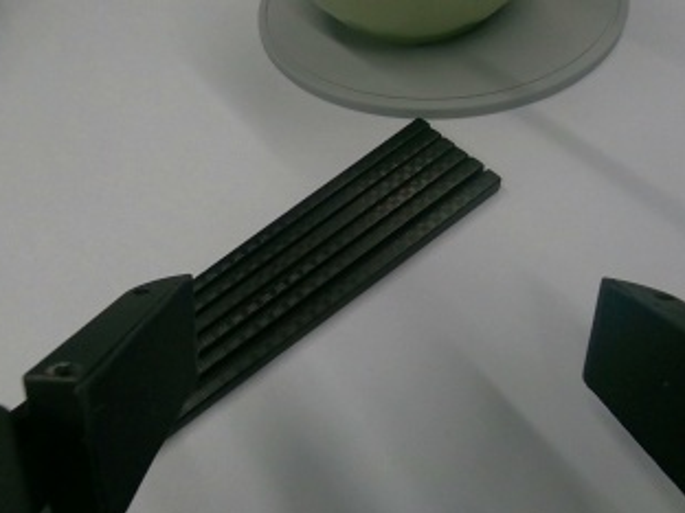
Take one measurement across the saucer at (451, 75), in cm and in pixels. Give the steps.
Actual size ≈ 13.4 cm
Opposite edges: (268, 59), (604, 59)
Size in pixels = 604 - 268 = 336 px
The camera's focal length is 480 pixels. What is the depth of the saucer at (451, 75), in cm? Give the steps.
Depth = focal length * actual size / size in pixels = 480 * 13.4 / 336 = 19.1 cm
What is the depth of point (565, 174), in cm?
15.8
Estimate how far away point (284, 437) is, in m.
0.122
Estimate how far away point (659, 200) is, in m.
0.148
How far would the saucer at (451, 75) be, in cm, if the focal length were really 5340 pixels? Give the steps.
Depth = focal length * actual size / size in pixels = 5340 * 13.4 / 336 = 213.0 cm
